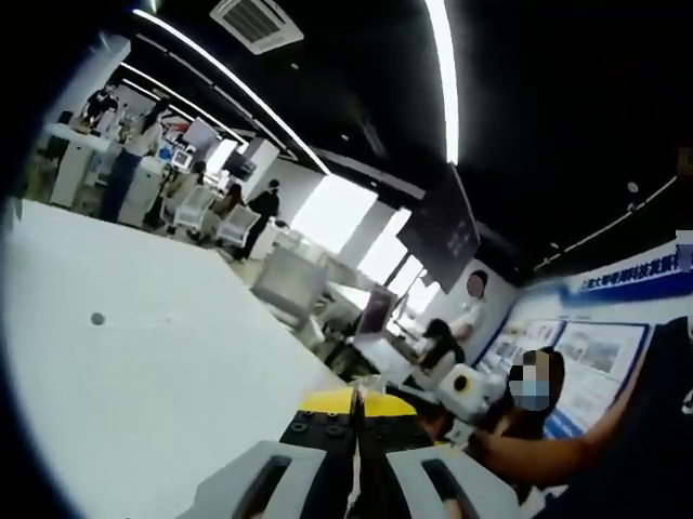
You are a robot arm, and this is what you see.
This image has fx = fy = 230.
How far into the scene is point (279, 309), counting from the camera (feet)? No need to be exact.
5 ft.
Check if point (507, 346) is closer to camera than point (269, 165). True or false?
True.
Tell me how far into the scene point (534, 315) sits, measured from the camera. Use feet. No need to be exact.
8 ft.
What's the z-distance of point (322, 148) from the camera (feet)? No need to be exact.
14 ft.
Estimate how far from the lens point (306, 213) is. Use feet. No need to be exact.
18 ft.
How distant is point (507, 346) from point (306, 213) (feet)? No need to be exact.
17 ft.
